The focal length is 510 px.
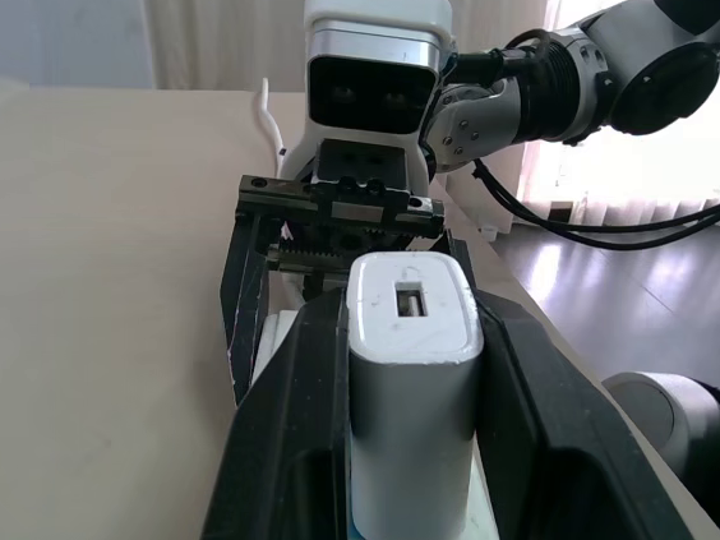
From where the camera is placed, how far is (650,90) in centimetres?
26.9

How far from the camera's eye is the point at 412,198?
0.19 m

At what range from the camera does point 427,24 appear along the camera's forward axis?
14.7cm

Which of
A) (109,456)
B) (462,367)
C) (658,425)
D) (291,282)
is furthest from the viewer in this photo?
(658,425)

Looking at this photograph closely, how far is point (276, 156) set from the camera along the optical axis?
37.9cm

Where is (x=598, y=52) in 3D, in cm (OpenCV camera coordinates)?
(13.2, -12.1, 27.6)

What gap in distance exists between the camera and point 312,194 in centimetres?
17.7

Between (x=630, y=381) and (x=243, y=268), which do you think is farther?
(x=630, y=381)

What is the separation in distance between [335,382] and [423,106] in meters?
0.12

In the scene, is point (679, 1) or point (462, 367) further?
point (679, 1)

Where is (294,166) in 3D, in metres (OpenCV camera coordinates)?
(-0.027, -0.042, 0.203)

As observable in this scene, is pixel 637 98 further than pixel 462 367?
Yes

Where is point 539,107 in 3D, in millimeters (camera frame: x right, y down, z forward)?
(98, -89, 275)

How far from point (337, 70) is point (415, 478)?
0.12 m

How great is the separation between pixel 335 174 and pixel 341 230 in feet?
0.07

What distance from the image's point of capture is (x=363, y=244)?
0.19 metres

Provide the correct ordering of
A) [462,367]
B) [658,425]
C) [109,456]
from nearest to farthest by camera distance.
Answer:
[462,367] → [109,456] → [658,425]

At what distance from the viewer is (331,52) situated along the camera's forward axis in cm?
14.4

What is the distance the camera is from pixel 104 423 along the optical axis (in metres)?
0.15

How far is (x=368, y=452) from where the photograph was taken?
0.284 feet

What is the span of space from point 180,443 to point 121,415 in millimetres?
24

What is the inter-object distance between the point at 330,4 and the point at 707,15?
22.1 centimetres

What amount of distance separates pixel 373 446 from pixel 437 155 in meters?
0.22
